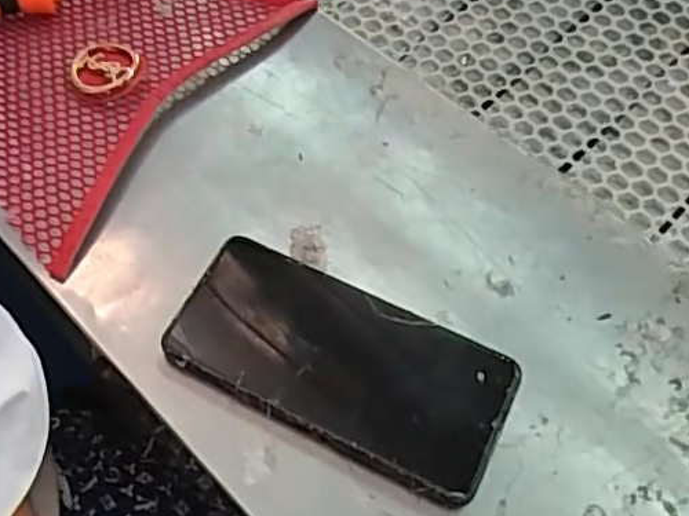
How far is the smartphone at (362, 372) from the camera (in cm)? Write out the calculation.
Edges: (192, 290), (496, 442)
Real size across the line of sight ≈ 16.7 cm
Size in the image = √((496 − 192)² + (442 − 290)²) = 340 px
Focal length ≈ 770 px
Distance from the camera = focal length × real size ÷ size in the image = 770 × 16.7 ÷ 340 = 37.8 cm
